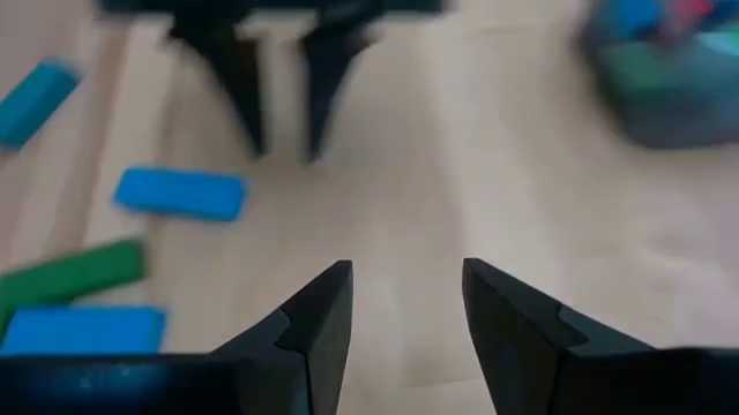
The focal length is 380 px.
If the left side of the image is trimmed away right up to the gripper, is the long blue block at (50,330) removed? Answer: Yes.
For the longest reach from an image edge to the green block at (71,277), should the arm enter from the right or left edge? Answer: Right.
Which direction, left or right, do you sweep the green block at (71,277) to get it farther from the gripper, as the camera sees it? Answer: Left.
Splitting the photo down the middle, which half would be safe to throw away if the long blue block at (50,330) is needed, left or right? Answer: Right.
